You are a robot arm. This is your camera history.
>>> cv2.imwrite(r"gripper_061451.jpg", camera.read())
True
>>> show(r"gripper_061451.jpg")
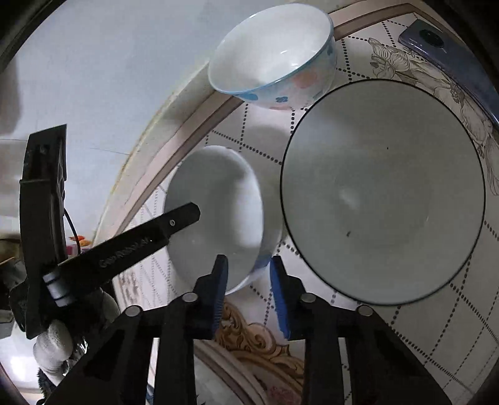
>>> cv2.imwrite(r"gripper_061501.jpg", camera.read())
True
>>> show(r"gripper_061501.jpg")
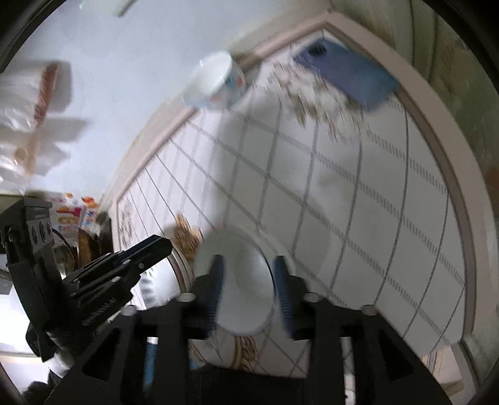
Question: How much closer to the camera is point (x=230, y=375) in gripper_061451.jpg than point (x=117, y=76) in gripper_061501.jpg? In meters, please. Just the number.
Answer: 0.092

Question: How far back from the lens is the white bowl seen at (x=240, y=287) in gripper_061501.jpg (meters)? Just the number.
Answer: 0.160

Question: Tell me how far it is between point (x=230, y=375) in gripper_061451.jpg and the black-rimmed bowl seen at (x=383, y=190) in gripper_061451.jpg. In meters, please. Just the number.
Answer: 0.215

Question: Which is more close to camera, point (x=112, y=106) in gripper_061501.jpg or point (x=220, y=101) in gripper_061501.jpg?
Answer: point (x=220, y=101) in gripper_061501.jpg

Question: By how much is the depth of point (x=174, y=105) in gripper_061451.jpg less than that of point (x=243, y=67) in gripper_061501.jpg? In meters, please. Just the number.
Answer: 0.083

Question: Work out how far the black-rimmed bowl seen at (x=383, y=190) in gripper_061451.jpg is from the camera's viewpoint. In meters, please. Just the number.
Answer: 0.110

